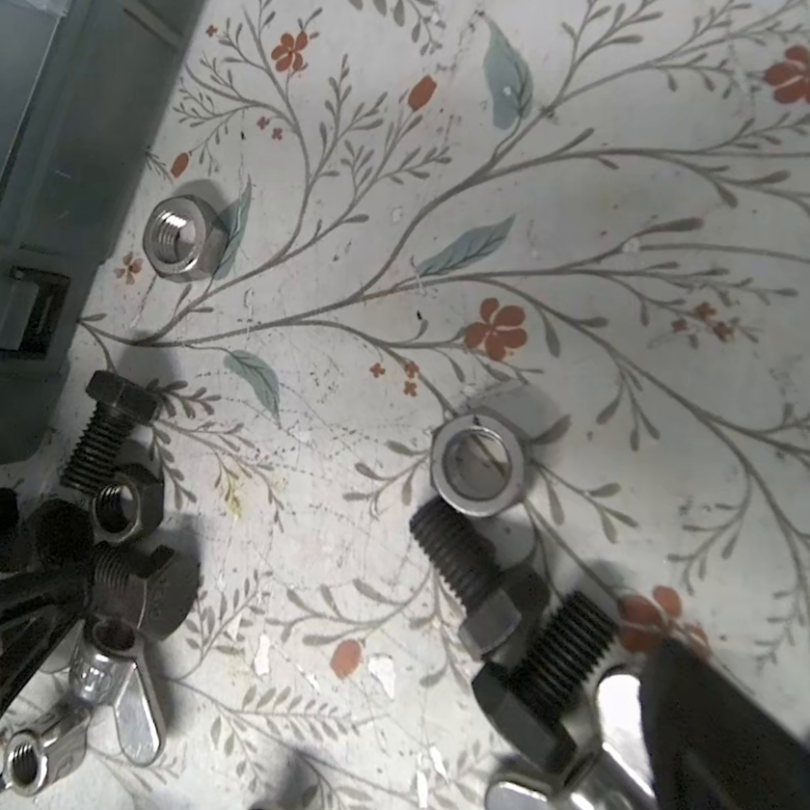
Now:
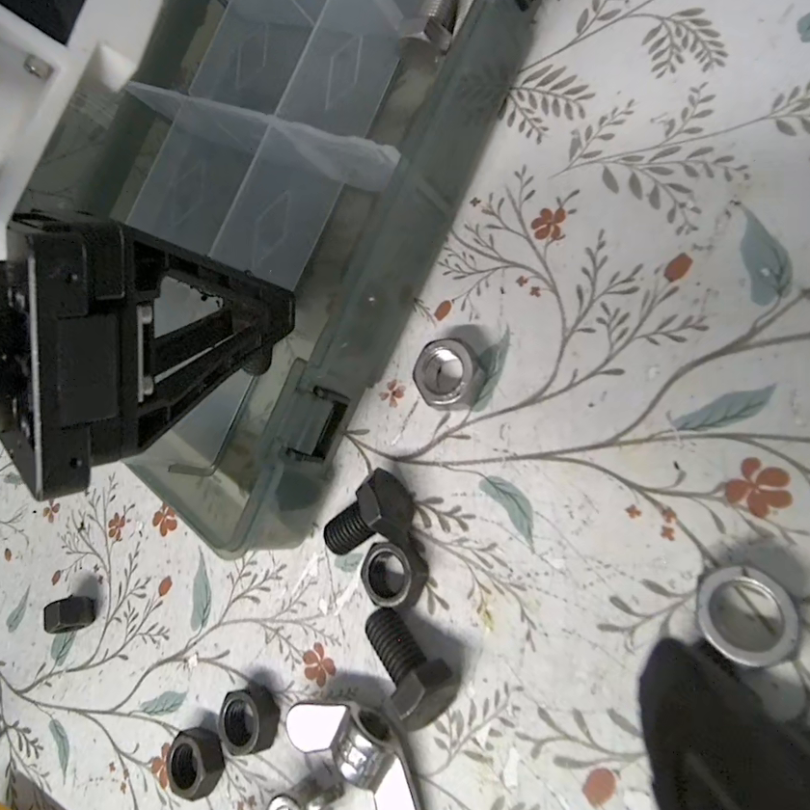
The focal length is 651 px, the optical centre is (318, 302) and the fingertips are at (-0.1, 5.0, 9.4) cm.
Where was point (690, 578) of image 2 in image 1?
[430, 433]
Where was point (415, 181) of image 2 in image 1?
out of view
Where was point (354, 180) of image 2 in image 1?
[57, 4]
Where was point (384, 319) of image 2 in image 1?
[114, 181]
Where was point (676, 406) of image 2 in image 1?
[419, 250]
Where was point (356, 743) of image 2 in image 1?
[92, 660]
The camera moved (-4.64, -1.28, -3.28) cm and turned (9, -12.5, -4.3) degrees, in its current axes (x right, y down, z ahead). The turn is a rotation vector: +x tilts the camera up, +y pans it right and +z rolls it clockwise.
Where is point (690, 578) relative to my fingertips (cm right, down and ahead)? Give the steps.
Match in image 1: (430, 433)
Lens distortion: small
With the camera's turn undone = (430, 433) rotated by (-9, 12.5, 4.3) degrees = (578, 572)
Parallax in x = 578 − 690 = -112 px
Pixels from centre = 578 − 318 = 260 px
Depth = (focal length × move right − pixels from centre × move ahead) ÷ parallax = (651 × (-4.64) − 260 × (-3.28)) ÷ (-112) = (-3020.64 − (-852.8)) ÷ (-112) = -2167.84 ÷ (-112) = 19.4 cm
Right of the camera ≈ 11.2 cm
Down from the camera ≈ 7.7 cm
Offset = (right, down, depth) − fingertips = (11.2, 7.7, 19.4) − (-0.1, 5.0, 9.4) = (11.3, 2.7, 10.0) cm
If I closed now, would that point be between the fingertips? no
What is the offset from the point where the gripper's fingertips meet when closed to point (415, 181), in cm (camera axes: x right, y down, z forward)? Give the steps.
Match in image 1: out of view, so can't triangulate
Depth ≈ 24.2 cm
Right of the camera ≈ 3.6 cm
Down from the camera ≈ -4.2 cm
Offset = (right, down, depth) − fingertips = (3.6, -4.2, 24.2) − (-0.1, 5.0, 9.4) = (3.7, -9.2, 14.8) cm
If I closed now, would that point be between the fingertips? no
